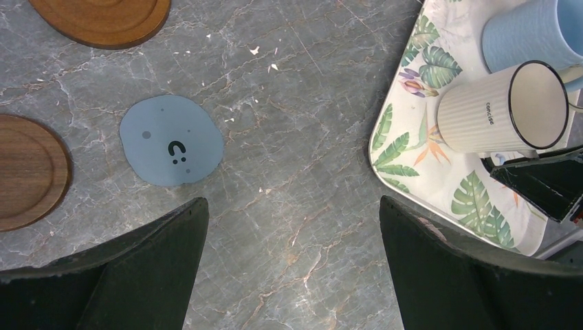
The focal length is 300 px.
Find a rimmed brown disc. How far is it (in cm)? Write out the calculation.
Location: (35, 170)
Edges: (35, 123), (35, 221)
Size in the image = 221 - 123 = 98 px
Real size ≈ 7.7 cm
Distance = focal length × real size / size in the image = 300 × 7.7 / 98 = 23.6 cm
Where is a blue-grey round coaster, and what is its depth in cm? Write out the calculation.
Location: (170, 135)
Edges: (124, 152), (217, 128)
Size in the image = √((217 - 124)² + (152 - 128)²) = 96 px
Real size ≈ 8.2 cm
Distance = focal length × real size / size in the image = 300 × 8.2 / 96 = 25.6 cm
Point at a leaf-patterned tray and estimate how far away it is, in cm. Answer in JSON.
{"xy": [440, 177], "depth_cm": 36.9}
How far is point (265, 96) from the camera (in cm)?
30.3
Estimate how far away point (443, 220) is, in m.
0.37
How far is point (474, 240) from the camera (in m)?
0.09
